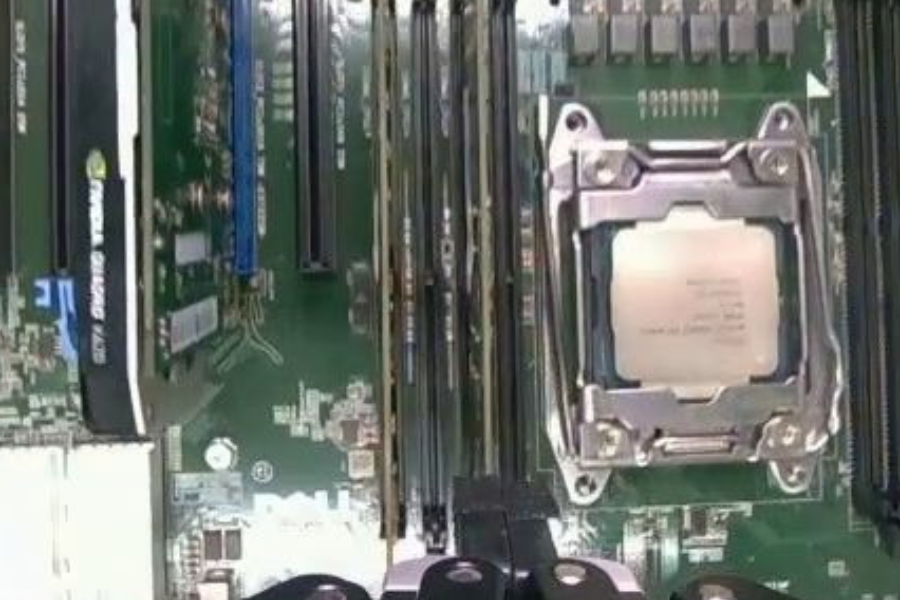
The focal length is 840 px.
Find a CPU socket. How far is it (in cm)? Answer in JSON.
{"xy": [691, 347], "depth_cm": 21.3}
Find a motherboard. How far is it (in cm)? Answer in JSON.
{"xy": [288, 151], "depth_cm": 21.6}
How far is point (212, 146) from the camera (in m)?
0.18
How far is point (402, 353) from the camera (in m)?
0.21
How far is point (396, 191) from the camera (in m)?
0.22
